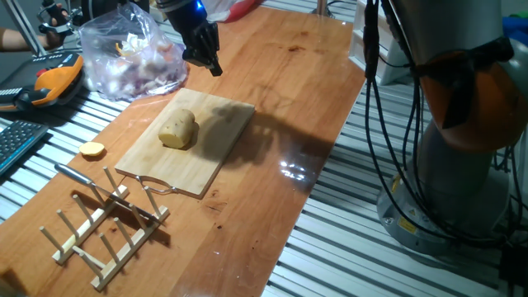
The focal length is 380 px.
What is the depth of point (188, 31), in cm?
74.4
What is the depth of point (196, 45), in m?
0.766
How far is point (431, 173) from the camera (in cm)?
66.5
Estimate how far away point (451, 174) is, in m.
0.651
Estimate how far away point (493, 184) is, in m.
0.653
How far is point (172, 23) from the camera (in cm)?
74.1
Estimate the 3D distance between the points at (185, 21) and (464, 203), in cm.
60.6
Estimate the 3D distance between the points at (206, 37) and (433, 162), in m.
0.505
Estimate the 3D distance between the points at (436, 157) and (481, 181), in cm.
8.0
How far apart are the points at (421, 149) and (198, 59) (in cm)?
46.2
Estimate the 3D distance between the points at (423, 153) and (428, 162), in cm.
2.0
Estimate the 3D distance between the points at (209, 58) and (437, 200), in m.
0.522
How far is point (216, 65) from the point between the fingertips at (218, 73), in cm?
2.0
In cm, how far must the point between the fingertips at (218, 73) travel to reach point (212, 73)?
2.1
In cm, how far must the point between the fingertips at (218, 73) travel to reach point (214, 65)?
3.2
